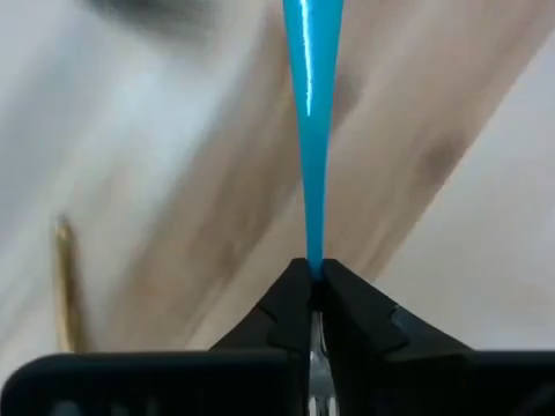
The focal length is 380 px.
Okay, the blue-handled fork seen at [308, 138] versus the spot at pixel [186, 180]: which one's closer to the camera? Answer in a sentence.
Answer:
The blue-handled fork seen at [308, 138] and the spot at pixel [186, 180] differ in depth, and the closer of them is the blue-handled fork seen at [308, 138].
checking depth order, the spot at pixel [485, 342] or the spot at pixel [66, 260] nearer the camera? Answer in a sentence.
Answer:
Of the two, the spot at pixel [485, 342] and the spot at pixel [66, 260], the one nearest the camera is the spot at pixel [66, 260].
Is the spot at pixel [332, 267] set back farther from the camera than the spot at pixel [360, 195]?
Answer:
Nope
What distance is the spot at pixel [282, 218] from the camera at in centimeters? Answer in a sentence.
Answer:
The camera sees the spot at pixel [282, 218] at a depth of 12.7 cm.
How far is the spot at pixel [12, 89] from where the picture was taken in centimeters? Answer in a sentence.
Answer:
The spot at pixel [12, 89] appears at a camera distance of 11.2 cm.
In the actual world, the spot at pixel [12, 89] is how far from the blue-handled fork seen at [308, 138] in centimeters? Answer in a sentence.
Answer:
Measured point to point, the spot at pixel [12, 89] and the blue-handled fork seen at [308, 138] are 9.1 cm apart.
If you measured straight from the spot at pixel [66, 260] to the spot at pixel [485, 342] with a ruler, what would you get in centimeters? Answer in a sentence.
Answer:
As the crow flies, the spot at pixel [66, 260] to the spot at pixel [485, 342] is 15.3 cm.
